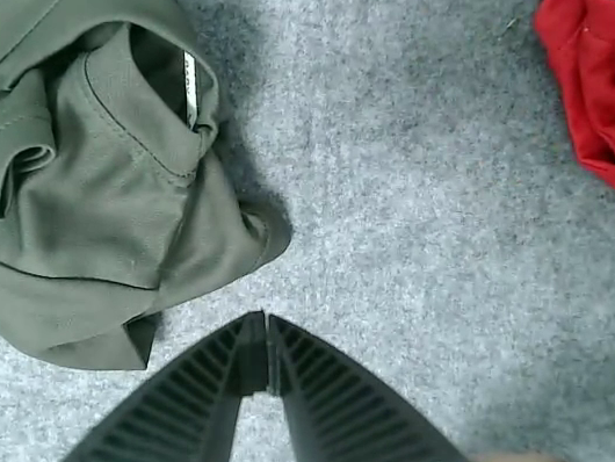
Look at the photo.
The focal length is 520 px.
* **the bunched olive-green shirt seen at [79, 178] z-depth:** 7 in
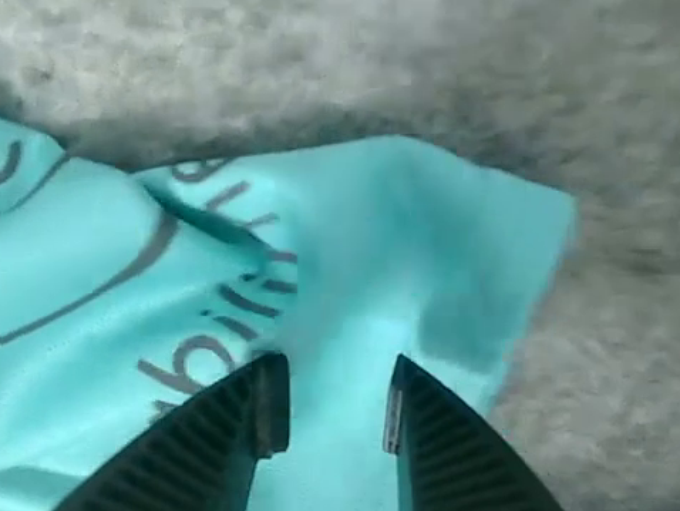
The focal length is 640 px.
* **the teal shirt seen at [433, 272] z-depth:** 5 in
